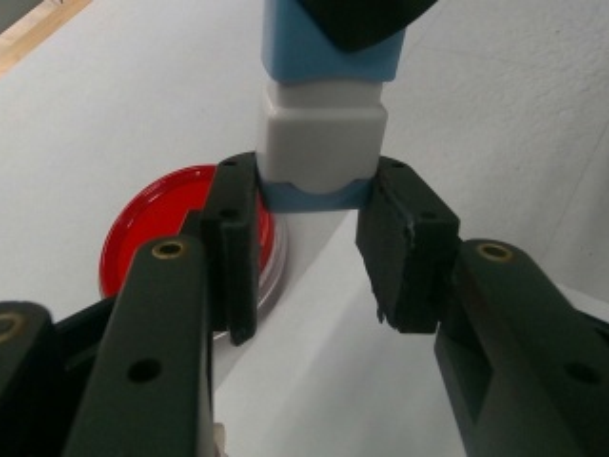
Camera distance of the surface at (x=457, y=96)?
7.5 in
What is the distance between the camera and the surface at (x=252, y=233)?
3.2 in
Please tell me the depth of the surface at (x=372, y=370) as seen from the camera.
5.3 in
